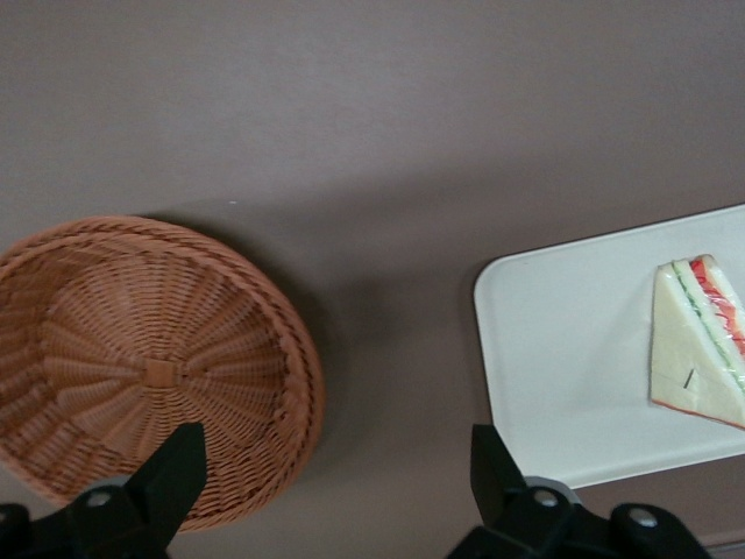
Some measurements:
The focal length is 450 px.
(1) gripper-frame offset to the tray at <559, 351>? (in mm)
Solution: It's 189 millimetres right, 54 millimetres down and 259 millimetres forward.
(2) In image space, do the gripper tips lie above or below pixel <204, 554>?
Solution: The gripper tips appear above pixel <204, 554> in the camera image.
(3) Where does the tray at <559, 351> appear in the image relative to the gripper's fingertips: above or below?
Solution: In the image, the tray at <559, 351> is above the gripper's fingertips.
